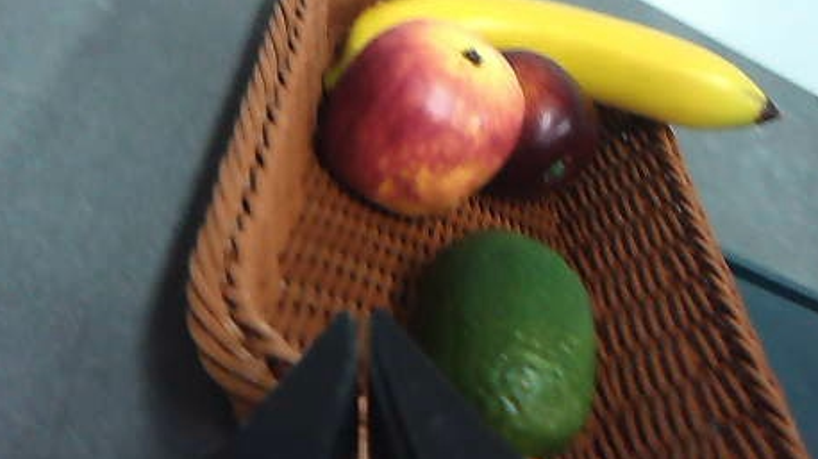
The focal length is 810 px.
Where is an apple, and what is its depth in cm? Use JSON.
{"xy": [422, 116], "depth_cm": 28.1}
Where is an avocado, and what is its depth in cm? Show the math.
Location: (508, 340)
Endpoints: (445, 249), (589, 413)
Size in pixels = sqrt((589 - 445)^2 + (413 - 249)^2) = 218 px
Real size ≈ 6.6 cm
Distance = focal length * real size / size in pixels = 810 * 6.6 / 218 = 24.5 cm
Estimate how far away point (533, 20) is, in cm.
37.1
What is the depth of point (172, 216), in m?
0.276
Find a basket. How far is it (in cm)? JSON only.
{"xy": [247, 249], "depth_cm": 19.2}
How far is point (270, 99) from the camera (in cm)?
24.4
